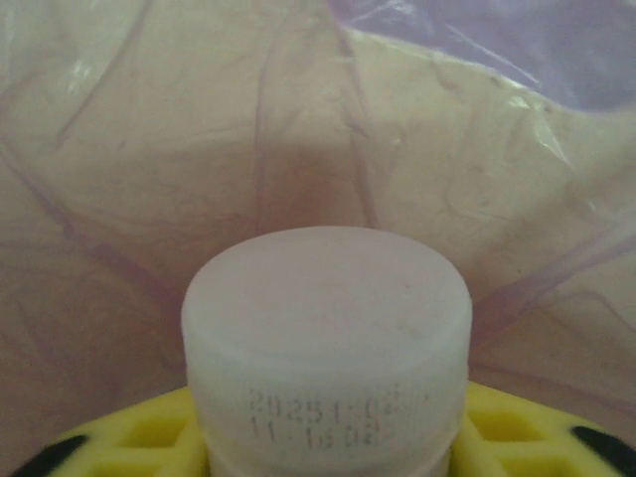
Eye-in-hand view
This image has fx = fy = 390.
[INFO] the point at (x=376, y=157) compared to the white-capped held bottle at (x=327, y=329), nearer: the white-capped held bottle at (x=327, y=329)
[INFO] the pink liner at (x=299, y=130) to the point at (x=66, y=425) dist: 18 cm
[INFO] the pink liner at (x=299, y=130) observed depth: 14 cm
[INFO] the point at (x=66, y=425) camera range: 19 cm
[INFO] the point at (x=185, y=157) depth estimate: 14 cm
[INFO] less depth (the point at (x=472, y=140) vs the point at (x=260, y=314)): the point at (x=260, y=314)
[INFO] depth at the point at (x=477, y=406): 7 cm
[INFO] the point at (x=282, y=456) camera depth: 5 cm
